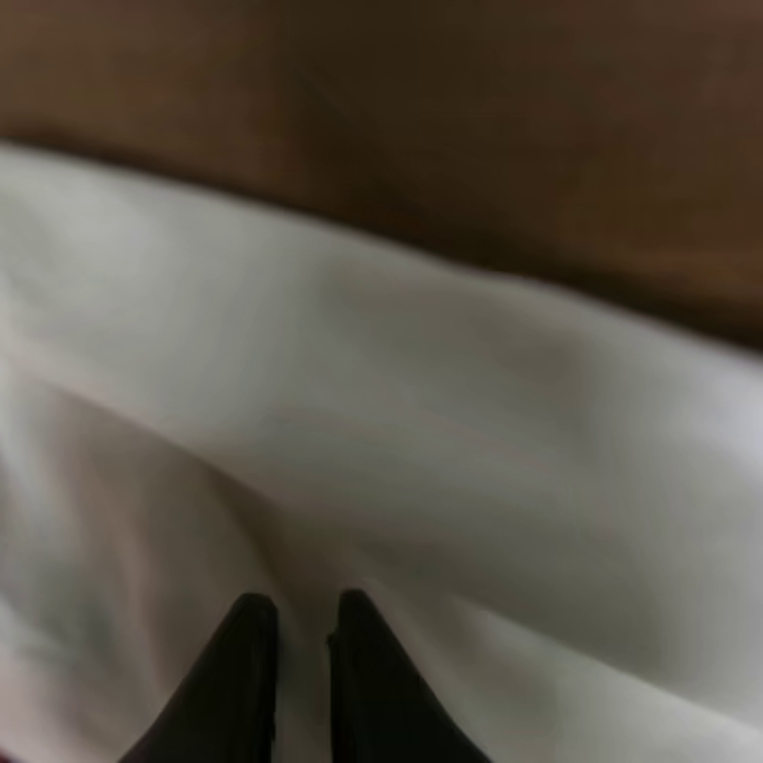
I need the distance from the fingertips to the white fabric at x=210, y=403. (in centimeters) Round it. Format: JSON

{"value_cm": 4}

